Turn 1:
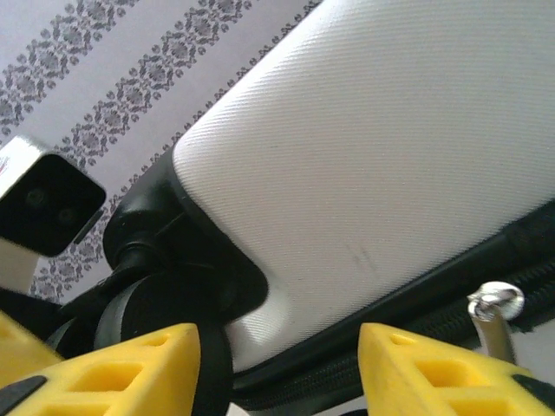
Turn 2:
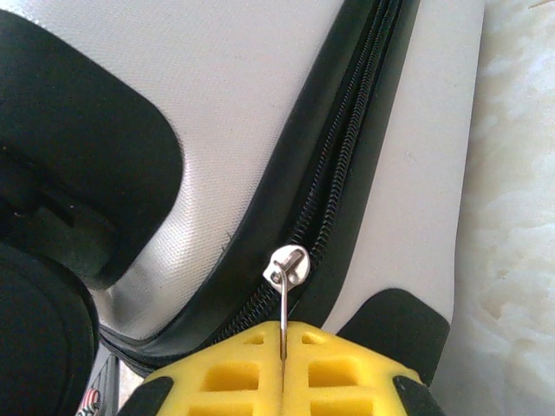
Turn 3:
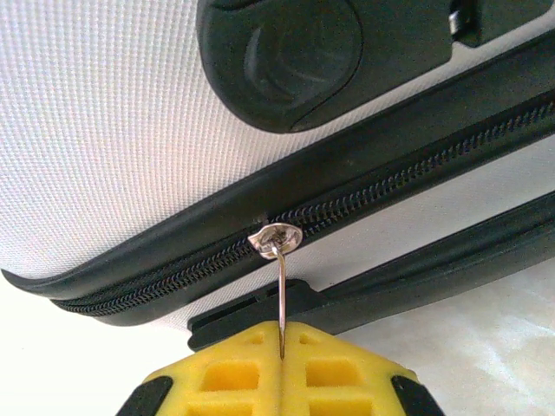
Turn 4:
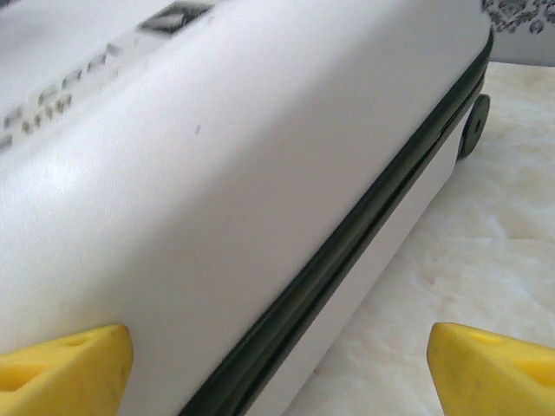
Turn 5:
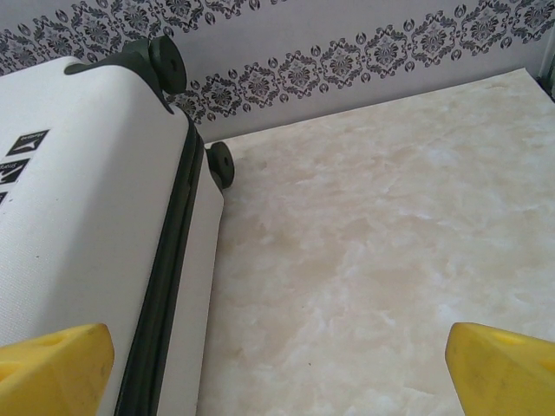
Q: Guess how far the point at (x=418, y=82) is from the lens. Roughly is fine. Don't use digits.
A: forty-eight centimetres
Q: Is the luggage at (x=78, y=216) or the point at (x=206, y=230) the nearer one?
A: the luggage at (x=78, y=216)
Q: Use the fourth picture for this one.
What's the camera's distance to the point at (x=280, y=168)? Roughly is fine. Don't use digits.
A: eleven centimetres
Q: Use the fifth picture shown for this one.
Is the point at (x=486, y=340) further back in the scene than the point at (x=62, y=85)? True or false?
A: false
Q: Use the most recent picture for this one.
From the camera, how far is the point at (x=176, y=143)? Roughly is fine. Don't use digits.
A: thirty-two centimetres
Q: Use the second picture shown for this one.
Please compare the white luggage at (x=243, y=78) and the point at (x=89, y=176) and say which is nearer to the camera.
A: the point at (x=89, y=176)
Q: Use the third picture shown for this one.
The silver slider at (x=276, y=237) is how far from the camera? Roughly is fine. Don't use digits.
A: nine centimetres
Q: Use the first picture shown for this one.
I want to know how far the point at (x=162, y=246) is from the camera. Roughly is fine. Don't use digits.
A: fifteen centimetres
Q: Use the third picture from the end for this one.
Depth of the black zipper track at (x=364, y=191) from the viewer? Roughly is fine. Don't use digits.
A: nine centimetres
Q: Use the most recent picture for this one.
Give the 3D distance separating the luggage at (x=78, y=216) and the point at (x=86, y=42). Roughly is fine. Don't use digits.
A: thirty-six centimetres
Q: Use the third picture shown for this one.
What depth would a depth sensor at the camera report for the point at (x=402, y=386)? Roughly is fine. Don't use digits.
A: six centimetres
